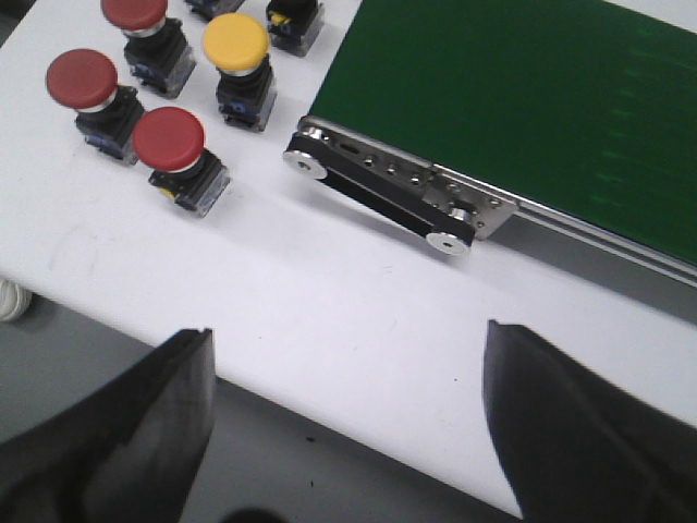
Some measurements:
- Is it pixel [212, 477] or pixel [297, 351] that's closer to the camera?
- pixel [297, 351]
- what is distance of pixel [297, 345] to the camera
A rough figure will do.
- 33 cm
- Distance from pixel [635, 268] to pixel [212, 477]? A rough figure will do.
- 86 cm
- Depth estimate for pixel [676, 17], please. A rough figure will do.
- 42 cm
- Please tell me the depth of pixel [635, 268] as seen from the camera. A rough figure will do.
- 36 cm
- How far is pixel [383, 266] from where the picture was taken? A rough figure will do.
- 35 cm
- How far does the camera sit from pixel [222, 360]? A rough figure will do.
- 33 cm
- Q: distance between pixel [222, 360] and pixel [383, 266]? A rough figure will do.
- 12 cm
